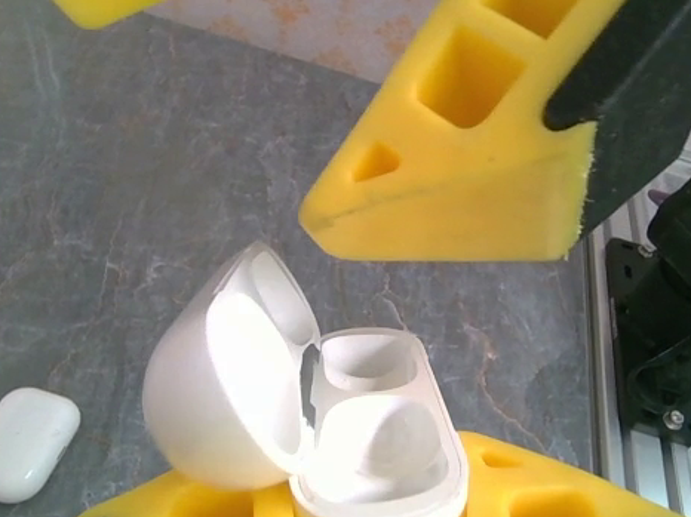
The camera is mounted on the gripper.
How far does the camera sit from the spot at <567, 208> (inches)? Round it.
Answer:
The spot at <567, 208> lies at roughly 3 inches from the camera.
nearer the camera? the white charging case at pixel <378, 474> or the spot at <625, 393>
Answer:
In this photo, of the white charging case at pixel <378, 474> and the spot at <625, 393>, the one closer to the camera is the white charging case at pixel <378, 474>.
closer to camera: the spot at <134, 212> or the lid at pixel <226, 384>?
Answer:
Checking the spot at <134, 212> against the lid at pixel <226, 384>, the one with less depth is the lid at pixel <226, 384>.
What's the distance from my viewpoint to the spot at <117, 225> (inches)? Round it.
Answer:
In camera coordinates, the spot at <117, 225> has a depth of 18 inches.
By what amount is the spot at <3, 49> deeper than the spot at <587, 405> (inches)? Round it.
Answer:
Compared with the spot at <587, 405>, the spot at <3, 49> is farther from the lens by 7 inches.
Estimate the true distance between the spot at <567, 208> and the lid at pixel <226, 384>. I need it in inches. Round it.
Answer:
The direct distance between the spot at <567, 208> and the lid at pixel <226, 384> works out to 2 inches.
